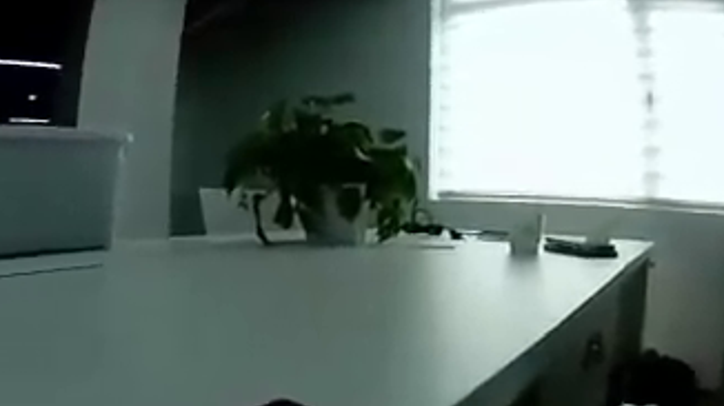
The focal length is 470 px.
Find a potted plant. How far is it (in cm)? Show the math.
Position in the image: (338, 176)
Edge pixels: (227, 168), (414, 168)
Apparent size = 414 - 227 = 187 px
True size ≈ 40.6 cm
Depth = focal length * true size / apparent size = 470 * 40.6 / 187 = 102.0 cm
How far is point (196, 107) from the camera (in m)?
4.083
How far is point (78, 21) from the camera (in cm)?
265.5
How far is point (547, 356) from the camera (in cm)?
29.1
